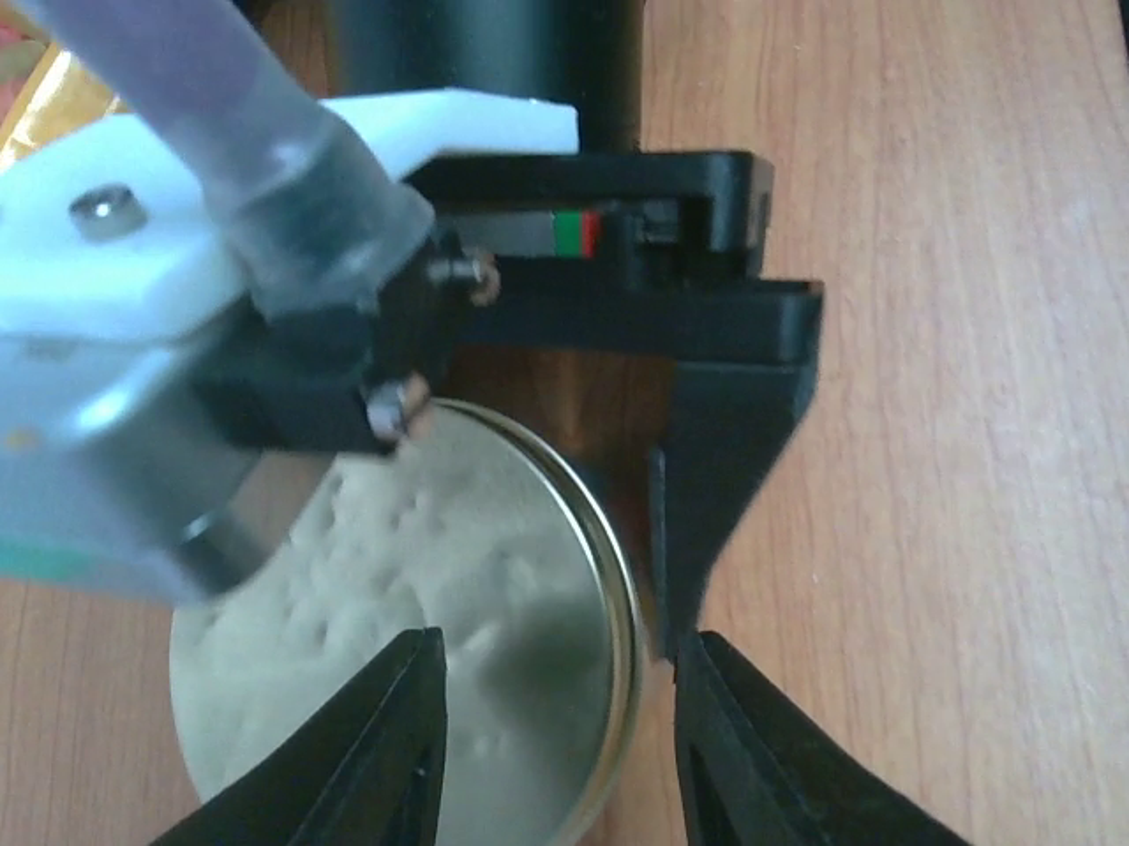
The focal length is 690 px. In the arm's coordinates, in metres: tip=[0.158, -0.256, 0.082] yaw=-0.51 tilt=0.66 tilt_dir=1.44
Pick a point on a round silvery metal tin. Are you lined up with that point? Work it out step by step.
Round silvery metal tin: at (471, 536)
Spot straight below the gripper: (568, 671)
Offset right in the picture ~ -0.016 m
Offset up in the picture ~ 0.019 m
Picture right, in the arm's axes = (cos(yaw), sin(yaw)) = (cos(-0.51), sin(-0.51)) = (0.873, -0.488)
Picture up, in the arm's axes = (-sin(yaw), cos(yaw)) = (0.488, 0.873)
Move = offset right * picture right + offset up * picture up = -0.016 * (0.873, -0.488) + 0.019 * (0.488, 0.873) = (-0.005, 0.024) m
Goal = tip + move = (0.158, -0.256) + (-0.005, 0.024) = (0.153, -0.232) m
Length of the move = sqrt((-0.005)**2 + 0.024**2) = 0.025 m
Lined up (within 0.02 m)? 0.025 >= 0.02, so no
